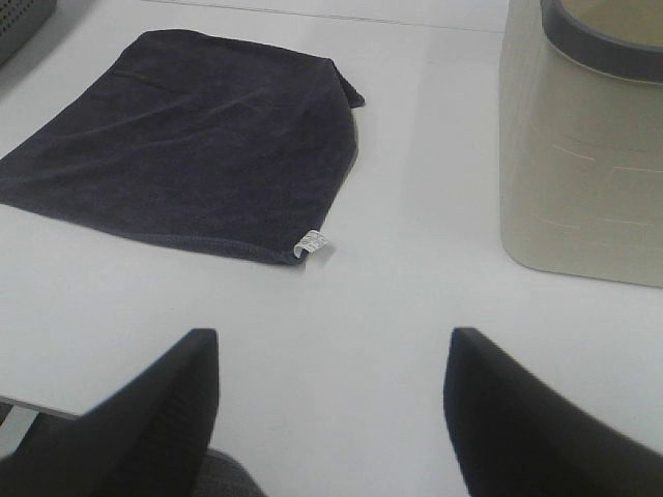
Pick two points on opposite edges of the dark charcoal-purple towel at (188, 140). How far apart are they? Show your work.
Physical span ~ 31.7 cm
Opposite edges: (56, 116), (347, 170)
Span in pixels = sqrt((347 - 56)**2 + (170 - 116)**2) = 296 px
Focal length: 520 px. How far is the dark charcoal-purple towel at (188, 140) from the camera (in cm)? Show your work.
Distance from the camera = focal length * physical span / span in pixels = 520 * 31.7 / 296 = 55.7 cm
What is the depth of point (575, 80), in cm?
28.3
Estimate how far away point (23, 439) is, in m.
0.35
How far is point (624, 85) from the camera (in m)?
0.27
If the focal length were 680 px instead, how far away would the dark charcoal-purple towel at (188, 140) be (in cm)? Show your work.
Distance from the camera = focal length * physical span / span in pixels = 680 * 31.7 / 296 = 72.8 cm
